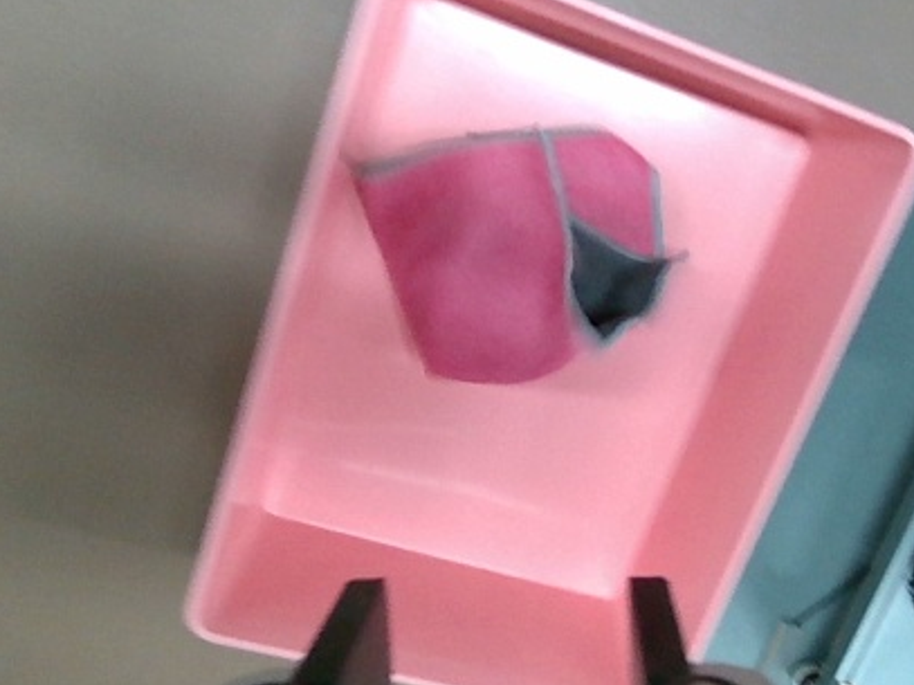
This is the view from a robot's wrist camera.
<question>Quick one: in the hand's frame, is the raspberry-red cloth seen at [492, 266] up or down from the tool line, and how far in mm?</question>
<answer>46 mm up</answer>
<question>side-to-side offset of the raspberry-red cloth seen at [492, 266] from fingertips
(in mm)</question>
<answer>23 mm to the left</answer>
<question>Give the horizontal offset in the image from the fingertips to the light pink bin seen at [787, 412]. (in mm)</question>
<answer>118 mm to the right</answer>
<question>how far is the light pink bin seen at [787, 412] in front of gripper along the direction its pointing
(in mm)</question>
<answer>Roughly 249 mm</answer>
<question>How far away along the pointing direction is the raspberry-red cloth seen at [492, 266] from the gripper fingertips in mm?</question>
<answer>Roughly 274 mm</answer>
